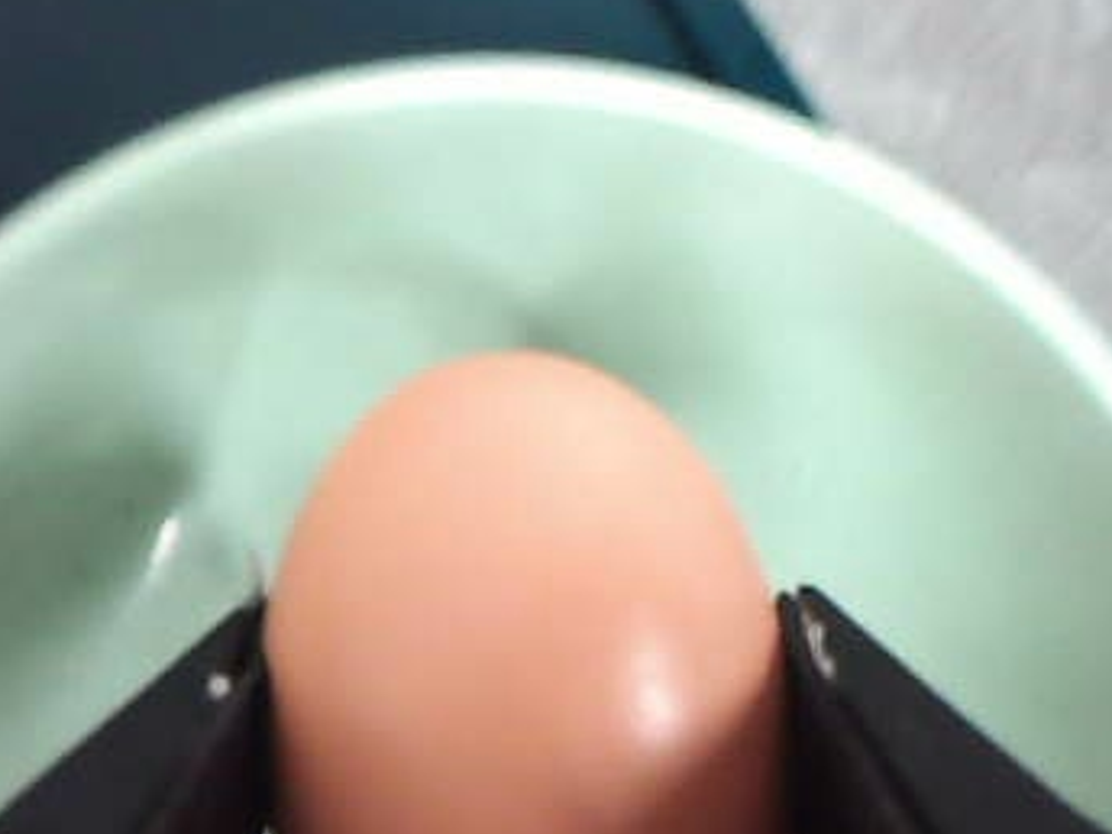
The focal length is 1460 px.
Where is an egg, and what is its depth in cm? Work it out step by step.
Pixel: (525, 648)
Endpoints: (273, 709), (783, 709)
Apparent span = 783 - 273 = 510 px
Real span ~ 3.8 cm
Depth = focal length * real span / apparent span = 1460 * 3.8 / 510 = 10.9 cm
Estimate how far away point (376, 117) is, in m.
0.14
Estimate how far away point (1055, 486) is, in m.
0.14
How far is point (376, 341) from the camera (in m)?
0.16
